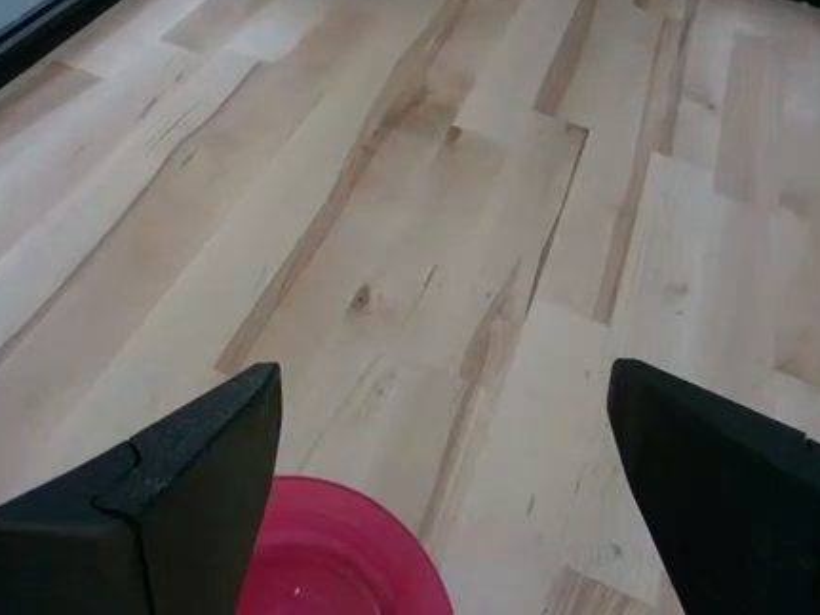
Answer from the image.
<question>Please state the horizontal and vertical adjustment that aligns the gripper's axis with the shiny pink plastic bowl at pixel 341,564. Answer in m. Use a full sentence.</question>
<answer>The in-plane displacement from the gripper axis to the shiny pink plastic bowl at pixel 341,564 amounts to 0.030 m left and 0.135 m down.</answer>
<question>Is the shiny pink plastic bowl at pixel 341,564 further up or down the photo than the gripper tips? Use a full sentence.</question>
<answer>In the photo, the shiny pink plastic bowl at pixel 341,564 appears further down.</answer>
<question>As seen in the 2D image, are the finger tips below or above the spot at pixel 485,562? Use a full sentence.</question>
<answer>The finger tips appear above the spot at pixel 485,562 in the 2D image.</answer>
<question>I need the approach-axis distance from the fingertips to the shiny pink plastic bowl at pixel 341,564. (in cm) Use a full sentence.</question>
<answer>Along the tool axis, the shiny pink plastic bowl at pixel 341,564 sits beyond the tool tip by 9.5 cm.</answer>
